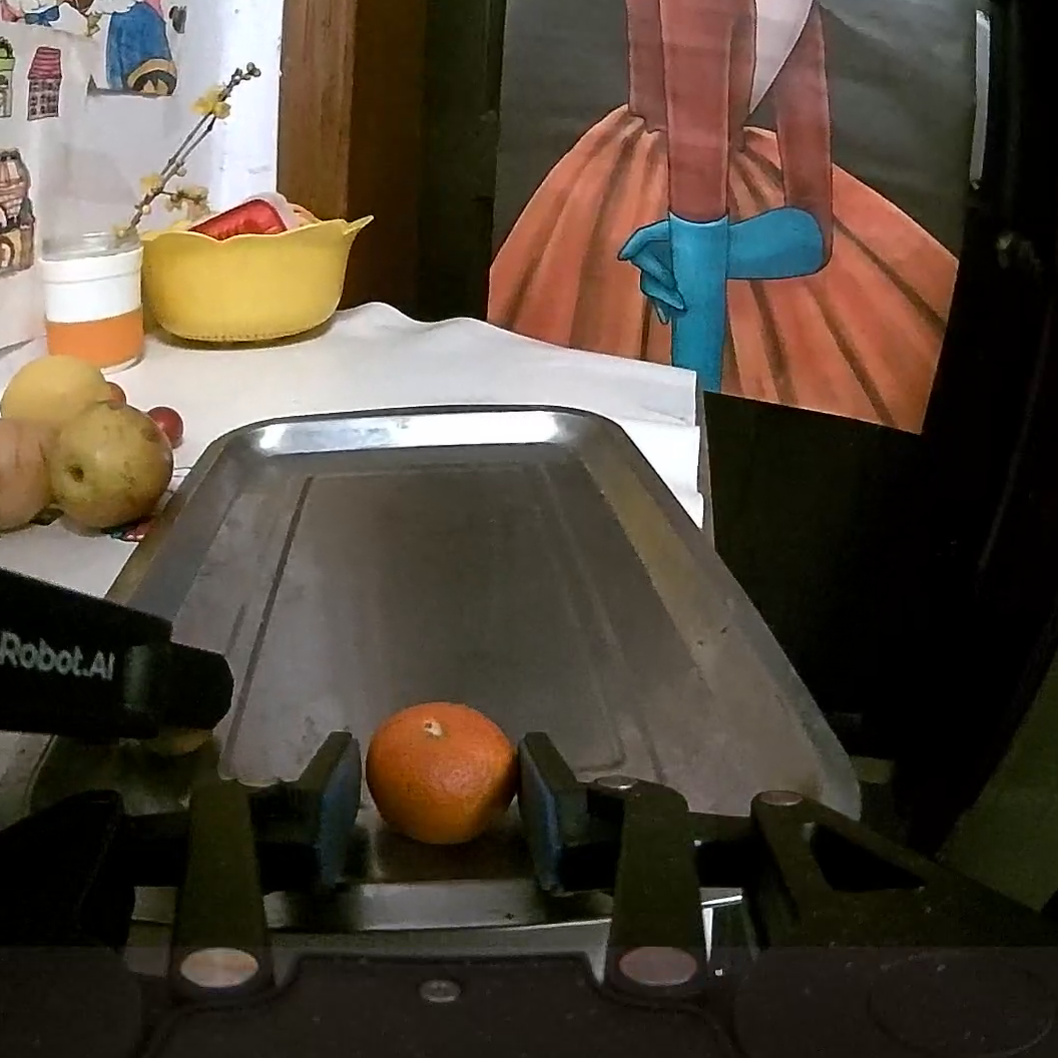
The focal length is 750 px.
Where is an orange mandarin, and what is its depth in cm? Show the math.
Location: (440, 771)
Edge pixels: (441, 701), (441, 845)
Apparent span = 845 − 701 = 144 px
Physical span ≈ 2.7 cm
Depth = focal length × physical span / apparent span = 750 × 2.7 / 144 = 14.1 cm
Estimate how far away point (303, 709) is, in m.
0.206
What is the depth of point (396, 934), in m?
0.117
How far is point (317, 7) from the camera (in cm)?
58.5
